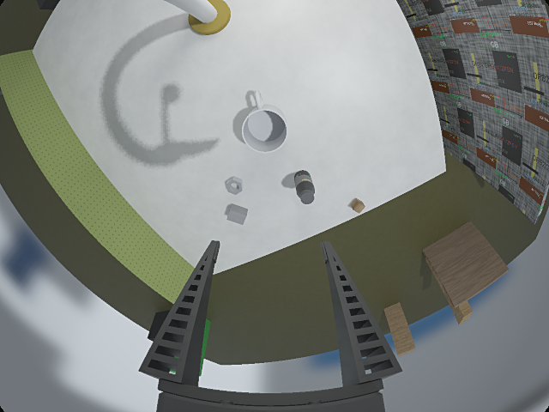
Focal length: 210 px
Prompt: Please report the distance between the lens and the block at pixel <237, 214>.
a: 11.7 centimeters
b: 55.6 centimeters
c: 25.5 centimeters
d: 121.0 centimeters
Response: b: 55.6 centimeters

Prompt: Range to the mug at pixel <265, 127>?
a: 97.4 centimeters
b: 45.4 centimeters
Response: b: 45.4 centimeters

Prompt: Give the depth of the cube at pixel <358, 205> relative to the camera.
a: 28.3 centimeters
b: 7.7 centimeters
c: 54.4 centimeters
d: 14.7 centimeters
Response: c: 54.4 centimeters

Prompt: I'm wondering how far the point at <466, 275> is from the block at pixel <237, 214>.
a: 443.4 centimeters
b: 114.1 centimeters
c: 224.9 centimeters
Response: c: 224.9 centimeters

Prompt: The nut at pixel <233, 189>: less than 30 centimeters from camera?
a: No
b: Yes
Response: a: No

